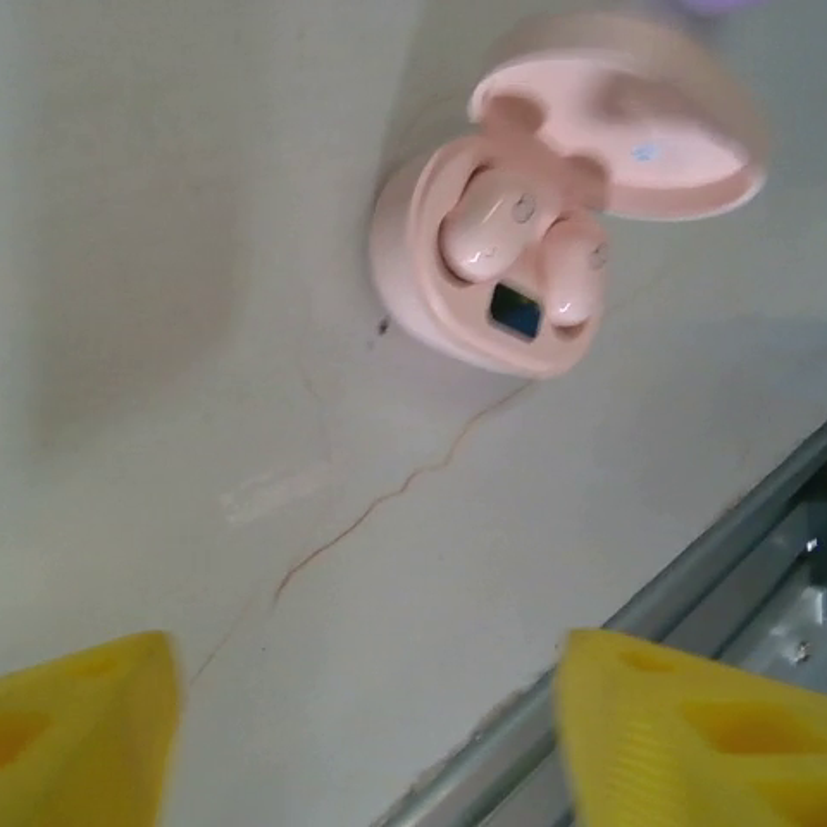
1. Can you tell how far the pale pink earbud at (x=574, y=245) is from the camera?
A: 5.3 in B: 3.1 in C: 9.3 in D: 1.8 in
A
2. The pale pink earbud at (x=574, y=245): how long?
A: 1.9 in B: 0.9 in
B
3. Could you work out the distance between the pink charging case at (x=605, y=107) and the pale pink earbud at (x=574, y=245)?
A: 1.0 in B: 2.8 in C: 1.7 in D: 4.6 in
A
